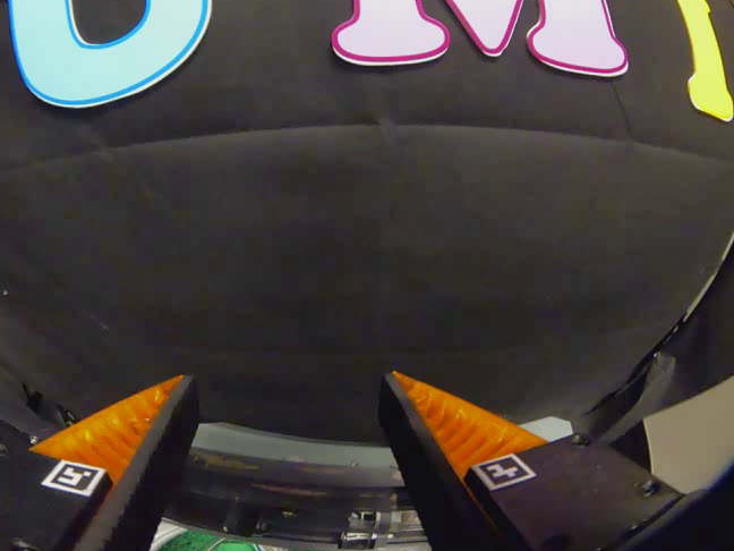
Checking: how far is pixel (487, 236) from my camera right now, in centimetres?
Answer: Roughly 43.0 cm
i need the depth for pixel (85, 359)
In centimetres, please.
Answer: Roughly 59.4 cm
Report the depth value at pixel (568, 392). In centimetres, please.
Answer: Roughly 69.0 cm
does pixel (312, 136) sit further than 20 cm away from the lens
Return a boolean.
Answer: True
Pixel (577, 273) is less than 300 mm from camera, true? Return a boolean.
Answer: False
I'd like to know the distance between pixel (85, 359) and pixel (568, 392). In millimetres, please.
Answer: Roughly 1029 mm
